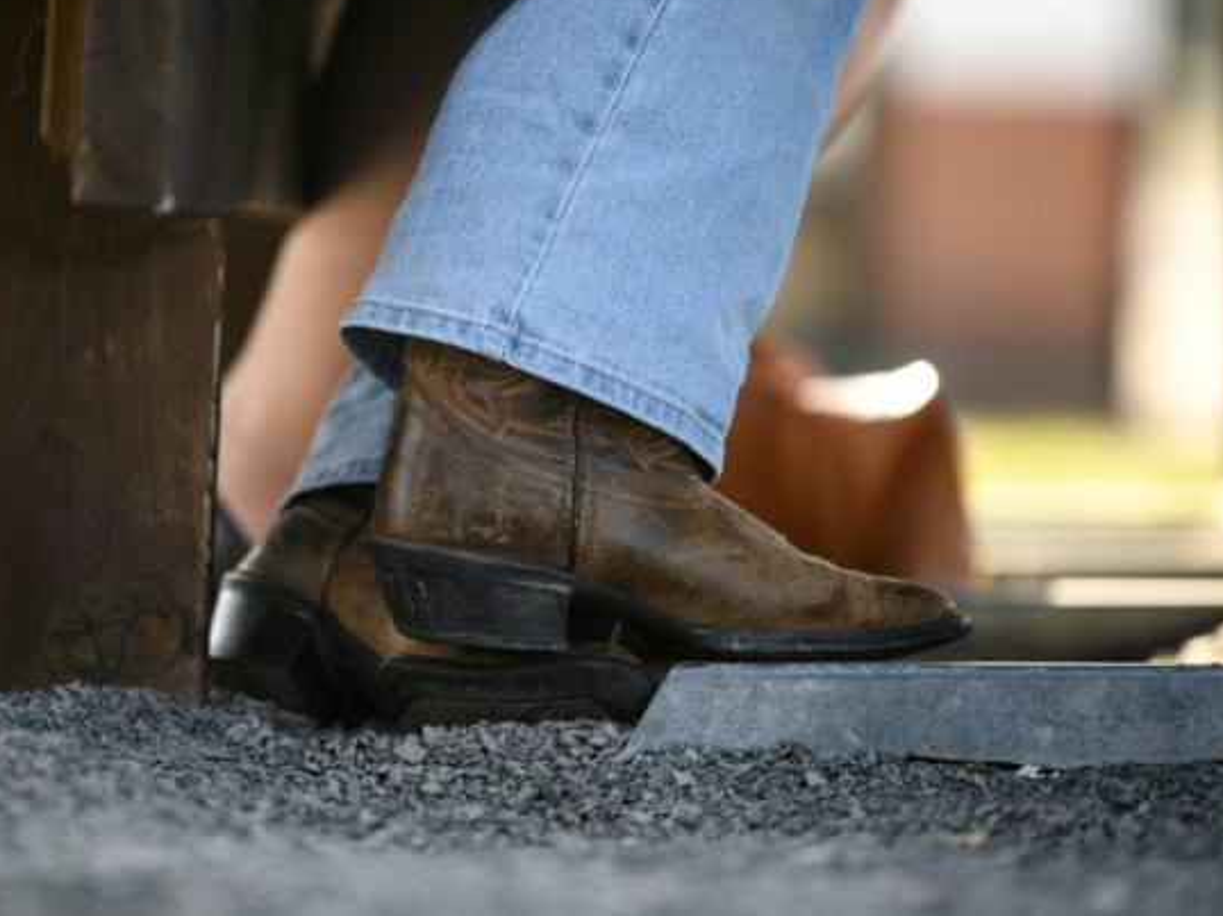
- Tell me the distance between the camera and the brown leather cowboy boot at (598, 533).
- The distance between the lens and the brown leather cowboy boot at (598, 533) is 137 cm.
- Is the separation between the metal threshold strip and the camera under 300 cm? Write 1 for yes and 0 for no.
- 1
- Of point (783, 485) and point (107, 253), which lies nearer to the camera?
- Of point (783, 485) and point (107, 253), nearest the camera position is point (107, 253).
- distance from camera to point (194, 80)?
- From the lens, point (194, 80) is about 134 cm away.
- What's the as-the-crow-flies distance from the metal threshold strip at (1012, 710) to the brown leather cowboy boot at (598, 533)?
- The distance of the metal threshold strip at (1012, 710) from the brown leather cowboy boot at (598, 533) is about 22 cm.
